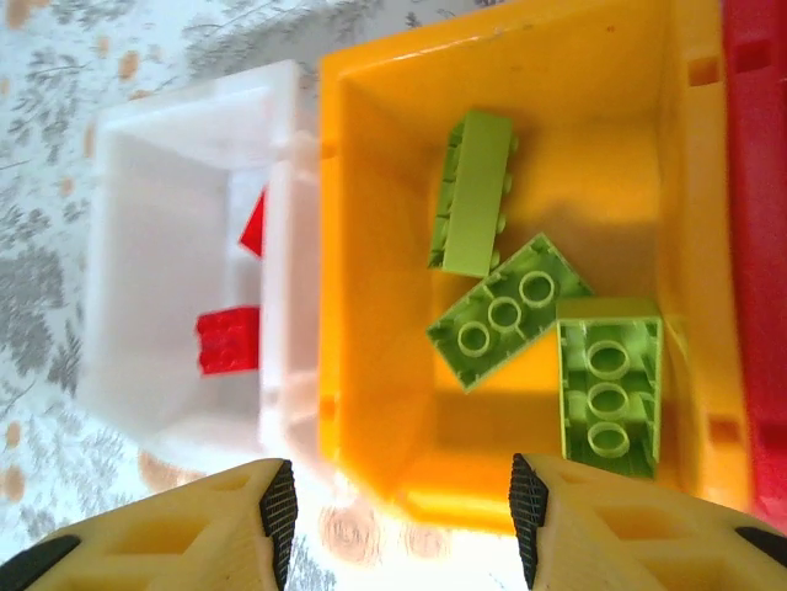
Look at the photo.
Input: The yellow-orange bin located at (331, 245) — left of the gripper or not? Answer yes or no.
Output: Yes
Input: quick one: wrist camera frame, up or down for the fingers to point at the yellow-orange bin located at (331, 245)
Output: Camera frame says up.
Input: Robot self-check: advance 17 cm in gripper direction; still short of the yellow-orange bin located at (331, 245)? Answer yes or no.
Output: No
